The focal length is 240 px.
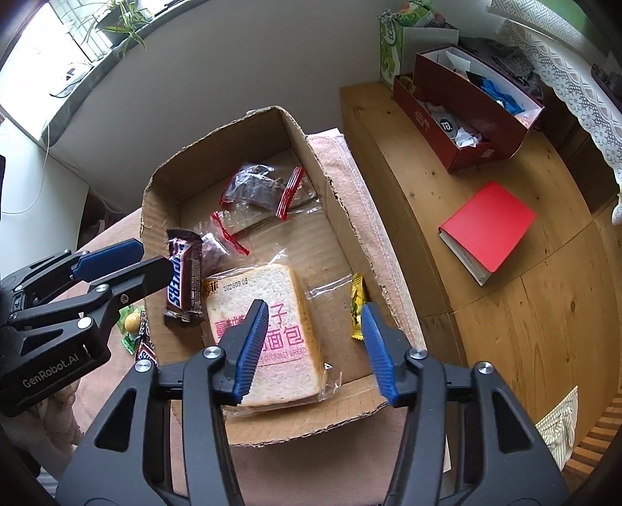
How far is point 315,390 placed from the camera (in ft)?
0.460

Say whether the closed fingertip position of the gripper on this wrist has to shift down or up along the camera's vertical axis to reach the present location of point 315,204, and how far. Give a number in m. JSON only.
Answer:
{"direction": "up", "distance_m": 0.076}

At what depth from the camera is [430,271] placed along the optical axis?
453mm

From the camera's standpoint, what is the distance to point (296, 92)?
619mm

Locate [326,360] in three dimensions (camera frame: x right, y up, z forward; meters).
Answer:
(0.012, -0.092, 0.176)

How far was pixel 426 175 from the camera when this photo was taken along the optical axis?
0.487m

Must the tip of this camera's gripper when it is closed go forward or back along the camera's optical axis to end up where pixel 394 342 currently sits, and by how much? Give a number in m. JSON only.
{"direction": "back", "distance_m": 0.045}

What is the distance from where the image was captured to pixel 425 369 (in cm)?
6.7

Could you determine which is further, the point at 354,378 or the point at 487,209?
the point at 487,209

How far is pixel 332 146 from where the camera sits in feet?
0.806

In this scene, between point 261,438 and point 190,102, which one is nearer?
point 261,438

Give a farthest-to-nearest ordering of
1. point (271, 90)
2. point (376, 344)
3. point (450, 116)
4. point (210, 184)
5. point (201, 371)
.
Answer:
point (271, 90), point (450, 116), point (210, 184), point (376, 344), point (201, 371)

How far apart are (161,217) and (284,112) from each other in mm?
165

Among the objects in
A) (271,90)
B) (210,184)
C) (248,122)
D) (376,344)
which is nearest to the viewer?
(376,344)

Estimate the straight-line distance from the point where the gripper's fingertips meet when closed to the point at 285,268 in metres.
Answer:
0.050

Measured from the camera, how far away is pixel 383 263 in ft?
0.659

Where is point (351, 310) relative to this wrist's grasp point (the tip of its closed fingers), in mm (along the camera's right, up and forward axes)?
(29, -12, 48)

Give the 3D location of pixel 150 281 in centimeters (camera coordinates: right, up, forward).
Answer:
(-9.0, -2.0, 11.1)

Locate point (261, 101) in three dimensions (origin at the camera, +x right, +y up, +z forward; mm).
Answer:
(-153, 435, 616)

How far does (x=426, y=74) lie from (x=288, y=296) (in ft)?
1.901

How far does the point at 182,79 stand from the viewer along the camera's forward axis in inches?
17.73

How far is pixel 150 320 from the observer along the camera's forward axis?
0.155m

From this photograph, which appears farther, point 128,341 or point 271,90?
point 271,90

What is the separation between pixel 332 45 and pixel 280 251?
0.626 metres

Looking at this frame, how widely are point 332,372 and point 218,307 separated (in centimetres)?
10.4

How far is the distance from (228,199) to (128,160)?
2.316 feet

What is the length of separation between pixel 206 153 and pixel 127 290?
0.177 meters
